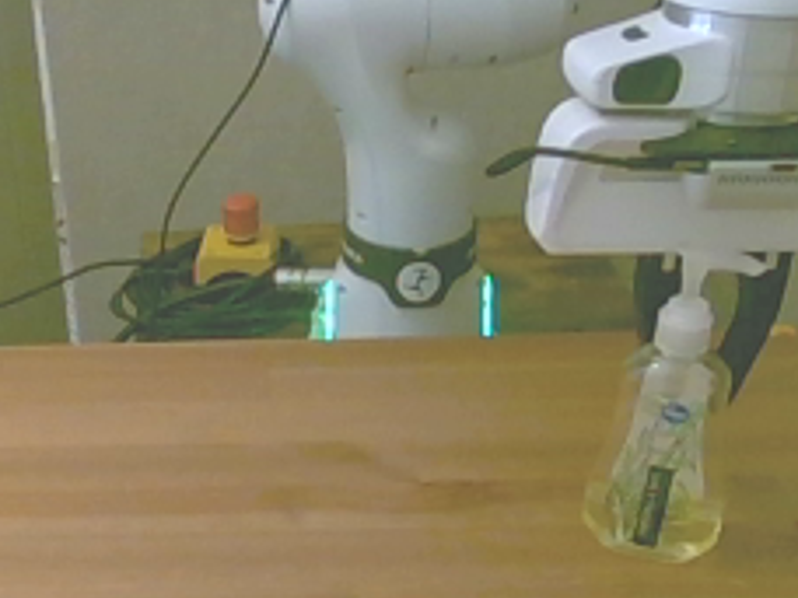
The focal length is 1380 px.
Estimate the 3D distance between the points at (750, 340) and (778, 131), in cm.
12.2
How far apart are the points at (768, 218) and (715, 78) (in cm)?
9.1
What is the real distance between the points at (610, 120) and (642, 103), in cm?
1.7
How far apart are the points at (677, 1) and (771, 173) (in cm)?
10.0
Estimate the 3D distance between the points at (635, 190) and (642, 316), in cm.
7.4
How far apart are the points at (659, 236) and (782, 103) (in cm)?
8.8
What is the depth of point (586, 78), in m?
0.663
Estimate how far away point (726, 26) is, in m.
0.643
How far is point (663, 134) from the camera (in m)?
0.682
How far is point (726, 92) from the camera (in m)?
0.654
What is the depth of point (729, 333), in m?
0.760
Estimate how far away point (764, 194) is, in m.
0.699
